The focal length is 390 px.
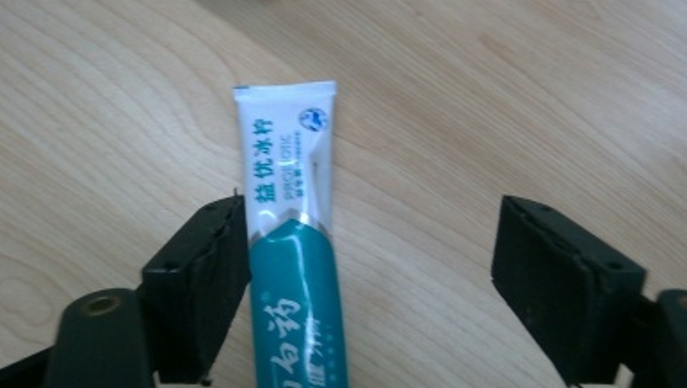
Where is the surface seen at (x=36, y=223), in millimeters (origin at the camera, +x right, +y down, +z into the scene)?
(-124, 12, 154)

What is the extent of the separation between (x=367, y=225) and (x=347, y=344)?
50 mm

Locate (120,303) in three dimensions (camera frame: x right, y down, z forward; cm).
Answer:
(-3.7, 1.8, 6.4)

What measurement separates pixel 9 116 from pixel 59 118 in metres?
0.020

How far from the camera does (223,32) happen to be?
19.0 centimetres

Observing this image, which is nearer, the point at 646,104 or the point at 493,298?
the point at 493,298

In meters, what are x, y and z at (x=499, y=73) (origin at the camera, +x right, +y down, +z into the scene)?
(0.081, -0.063, 0.202)

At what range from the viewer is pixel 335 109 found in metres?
0.185

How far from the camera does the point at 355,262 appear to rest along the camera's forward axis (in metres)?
0.165

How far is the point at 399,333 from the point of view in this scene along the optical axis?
0.522 feet

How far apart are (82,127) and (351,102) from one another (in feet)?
0.396

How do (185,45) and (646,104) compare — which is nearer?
(185,45)

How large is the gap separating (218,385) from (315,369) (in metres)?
0.043

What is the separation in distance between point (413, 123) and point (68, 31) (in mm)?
170

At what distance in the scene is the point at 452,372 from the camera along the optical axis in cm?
15.7

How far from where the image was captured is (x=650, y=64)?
0.709ft

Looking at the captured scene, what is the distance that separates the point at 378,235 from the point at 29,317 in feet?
0.458

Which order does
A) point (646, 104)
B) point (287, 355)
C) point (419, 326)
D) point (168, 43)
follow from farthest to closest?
point (646, 104)
point (168, 43)
point (419, 326)
point (287, 355)

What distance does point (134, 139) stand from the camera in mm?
169

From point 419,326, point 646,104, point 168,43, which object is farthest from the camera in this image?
point 646,104

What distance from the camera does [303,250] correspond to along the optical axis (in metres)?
0.143

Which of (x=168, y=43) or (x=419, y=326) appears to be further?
(x=168, y=43)

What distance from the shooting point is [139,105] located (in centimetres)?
17.4
